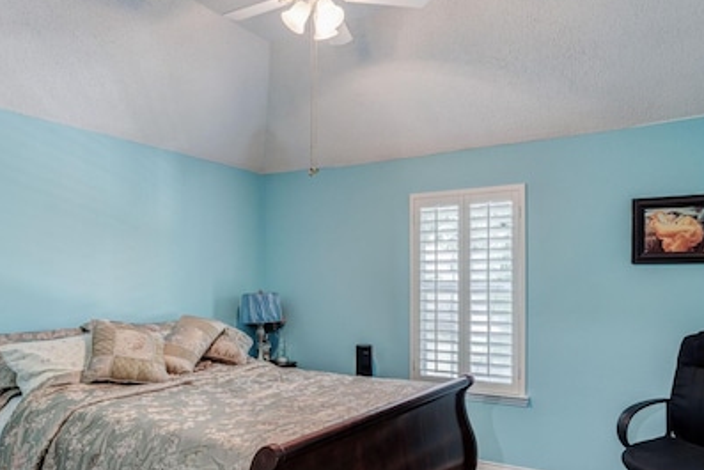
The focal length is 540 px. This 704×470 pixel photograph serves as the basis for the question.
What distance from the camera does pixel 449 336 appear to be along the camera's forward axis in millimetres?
4158

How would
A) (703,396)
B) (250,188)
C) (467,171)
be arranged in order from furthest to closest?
(250,188) > (467,171) > (703,396)

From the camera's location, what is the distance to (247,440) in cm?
202

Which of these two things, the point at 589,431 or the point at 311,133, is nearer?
the point at 589,431

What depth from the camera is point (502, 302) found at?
3.92 m

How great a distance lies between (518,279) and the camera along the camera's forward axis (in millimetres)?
3877

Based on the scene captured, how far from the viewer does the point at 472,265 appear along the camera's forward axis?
13.4ft

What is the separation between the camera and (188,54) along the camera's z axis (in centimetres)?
384

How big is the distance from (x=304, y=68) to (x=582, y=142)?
207 centimetres

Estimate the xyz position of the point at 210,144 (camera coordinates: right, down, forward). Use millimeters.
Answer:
(-1159, -731, 4640)

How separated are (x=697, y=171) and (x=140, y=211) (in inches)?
153

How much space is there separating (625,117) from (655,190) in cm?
51

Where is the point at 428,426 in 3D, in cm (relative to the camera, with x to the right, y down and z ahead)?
(41, 101, 278)

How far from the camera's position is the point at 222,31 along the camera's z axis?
382 cm

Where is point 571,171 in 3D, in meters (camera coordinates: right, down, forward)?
(1.54, -0.44, 3.76)

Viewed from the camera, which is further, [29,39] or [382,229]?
[382,229]

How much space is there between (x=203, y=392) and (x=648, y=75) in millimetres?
3177

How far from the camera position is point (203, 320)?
393cm

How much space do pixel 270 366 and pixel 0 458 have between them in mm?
1652

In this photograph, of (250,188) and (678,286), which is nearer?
(678,286)

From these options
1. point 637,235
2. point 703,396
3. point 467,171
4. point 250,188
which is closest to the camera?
point 703,396

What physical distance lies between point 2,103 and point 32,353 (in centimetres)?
152

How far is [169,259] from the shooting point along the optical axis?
14.5ft
